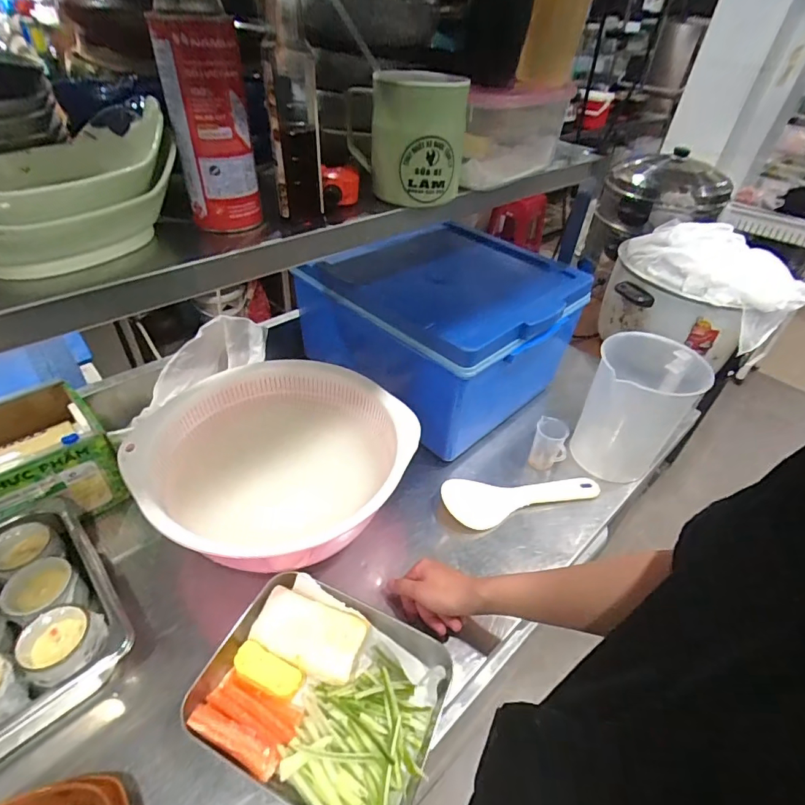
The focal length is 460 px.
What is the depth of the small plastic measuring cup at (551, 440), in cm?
80.4
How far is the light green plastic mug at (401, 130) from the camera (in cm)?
50.8
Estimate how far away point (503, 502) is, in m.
0.750
